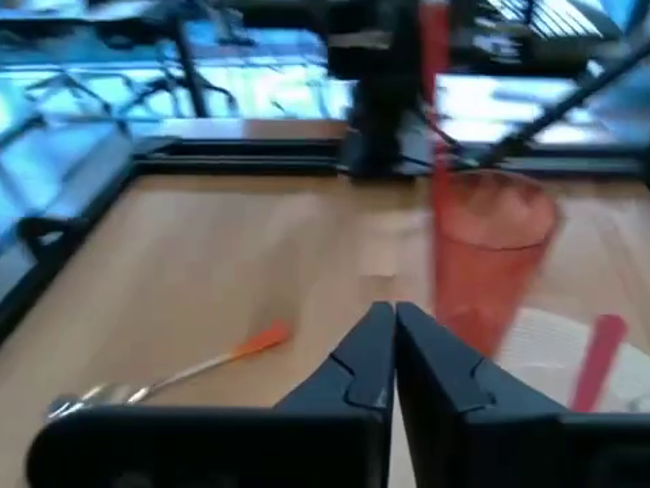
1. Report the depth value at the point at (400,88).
~50.2 centimeters
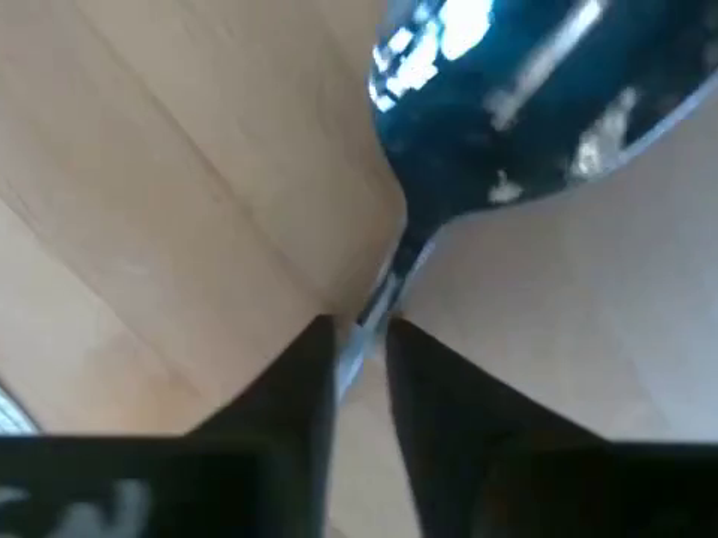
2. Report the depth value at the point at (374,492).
~11.5 centimeters
